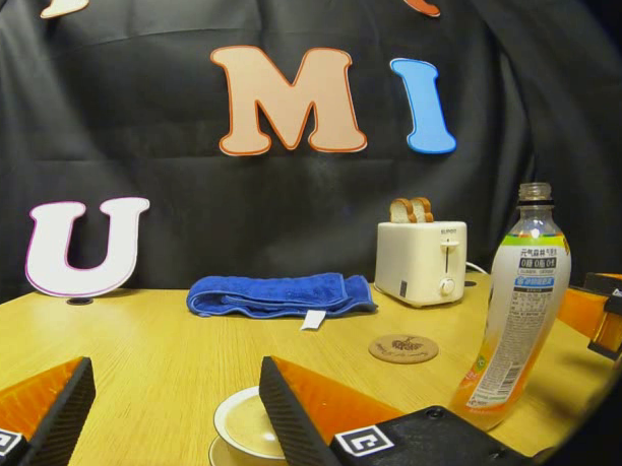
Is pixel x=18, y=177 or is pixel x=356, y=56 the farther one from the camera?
Pixel x=356, y=56
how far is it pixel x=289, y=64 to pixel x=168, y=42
312 mm
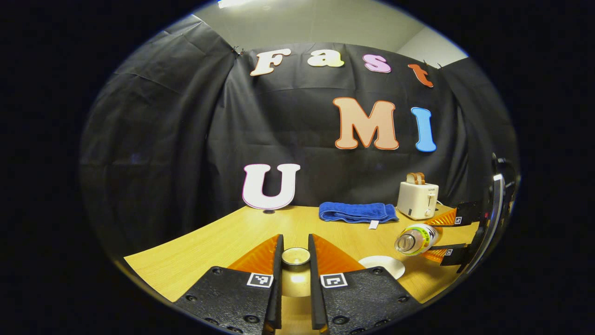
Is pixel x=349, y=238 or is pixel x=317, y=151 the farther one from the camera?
Pixel x=317, y=151
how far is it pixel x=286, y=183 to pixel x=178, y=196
519 mm
